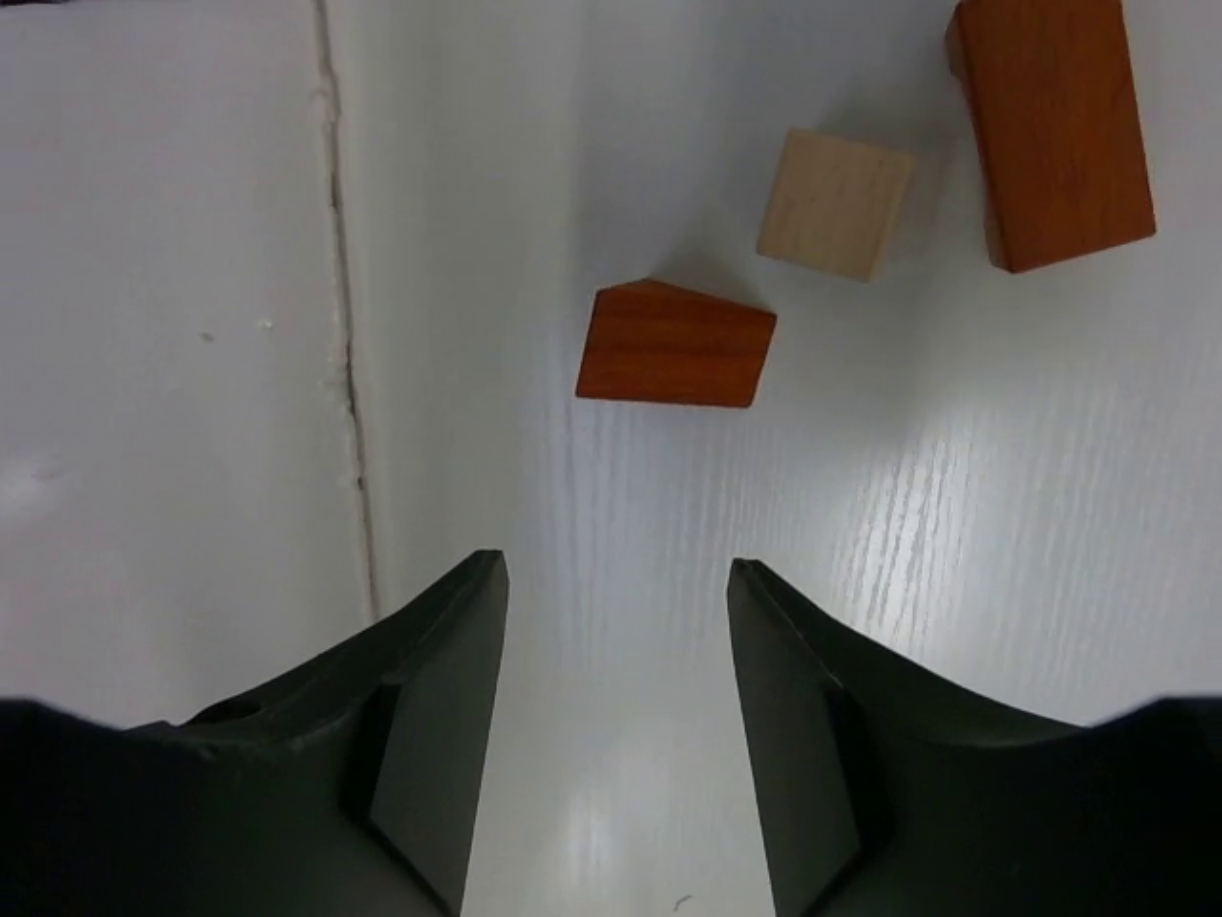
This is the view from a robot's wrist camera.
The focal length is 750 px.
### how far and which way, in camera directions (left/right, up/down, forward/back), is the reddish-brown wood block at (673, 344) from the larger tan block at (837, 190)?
4 cm to the left, 3 cm down, 3 cm forward

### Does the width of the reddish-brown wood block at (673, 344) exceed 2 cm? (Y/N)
Y

